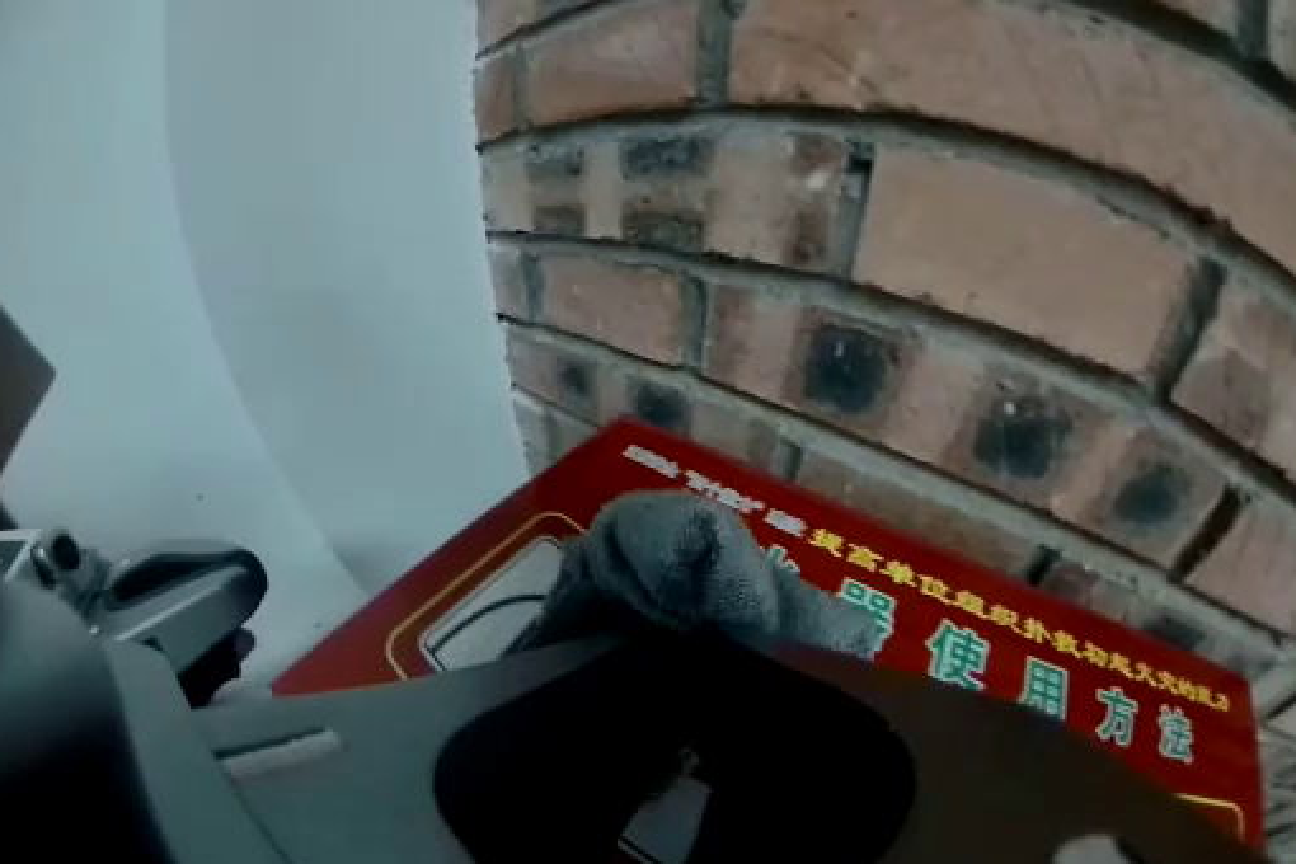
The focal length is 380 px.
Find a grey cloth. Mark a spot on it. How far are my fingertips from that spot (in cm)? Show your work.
Where the fingertips would meet: pixel (662, 616), depth: about 10.7 cm
Grey cloth: pixel (667, 562), depth: about 10.1 cm
Forward = object depth - fingertip depth = 10.1 - 10.7 = -0.6 cm
Right of the fingertips: about 0.2 cm
Down from the fingertips: about -1.9 cm
Distance = sqrt(forward^2 + right^2 + down^2) = sqrt((-0.6)^2 + 0.2^2 + (-1.9)^2) = 2.0 cm
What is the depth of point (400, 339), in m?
0.218
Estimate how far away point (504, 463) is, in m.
0.334
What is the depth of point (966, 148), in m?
0.085
